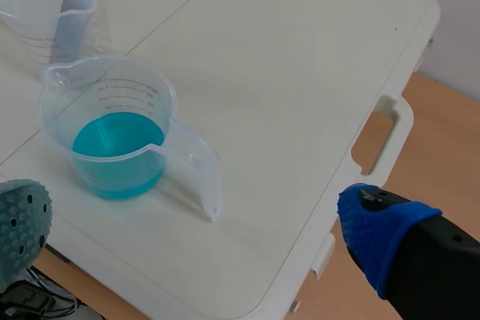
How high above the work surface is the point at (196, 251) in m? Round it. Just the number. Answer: 0.00
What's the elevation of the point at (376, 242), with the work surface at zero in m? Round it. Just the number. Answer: 0.20
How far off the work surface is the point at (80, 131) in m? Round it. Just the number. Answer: 0.03
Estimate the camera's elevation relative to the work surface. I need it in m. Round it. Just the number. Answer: 0.29
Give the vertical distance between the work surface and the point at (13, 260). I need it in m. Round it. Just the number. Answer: 0.19
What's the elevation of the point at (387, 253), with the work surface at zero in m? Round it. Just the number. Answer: 0.21
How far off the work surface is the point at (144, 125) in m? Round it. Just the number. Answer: 0.03
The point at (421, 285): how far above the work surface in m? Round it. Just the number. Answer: 0.21
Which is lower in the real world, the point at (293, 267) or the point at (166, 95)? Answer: point at (293, 267)
